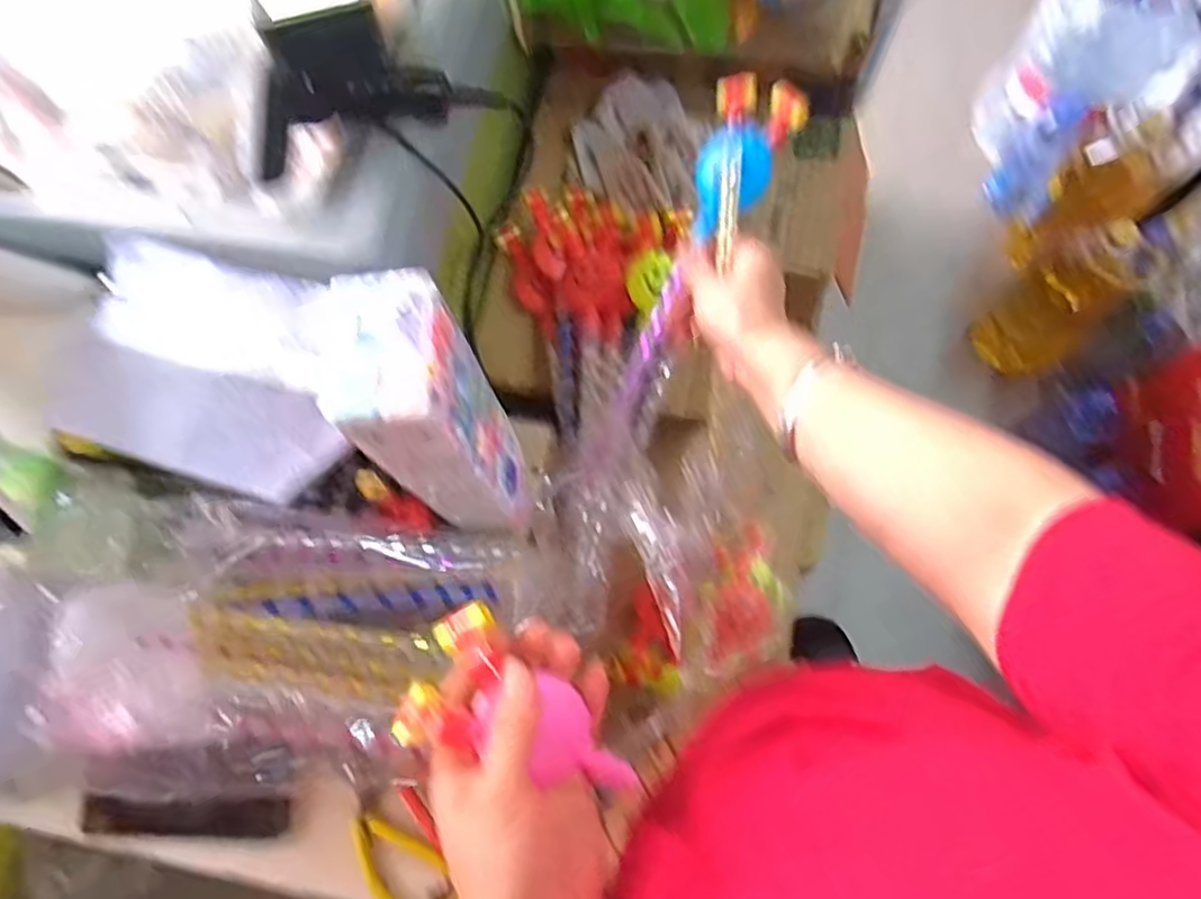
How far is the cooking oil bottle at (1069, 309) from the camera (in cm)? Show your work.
Edges: (987, 366), (1138, 225)
True span ≈ 34.3 cm
Span in pixels = √((1138 − 987)² + (366 − 225)²) = 207 px
Focal length ≈ 760 px
Distance from the camera = focal length × true span ÷ span in pixels = 760 × 34.3 ÷ 207 = 125.9 cm
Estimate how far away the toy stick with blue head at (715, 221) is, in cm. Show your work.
Edges: (755, 75), (616, 455)
True span ≈ 31.1 cm
Span in pixels = √((755 − 616)² + (455 − 75)²) = 405 px
Distance from the camera = focal length × true span ÷ span in pixels = 760 × 31.1 ÷ 405 = 58.4 cm
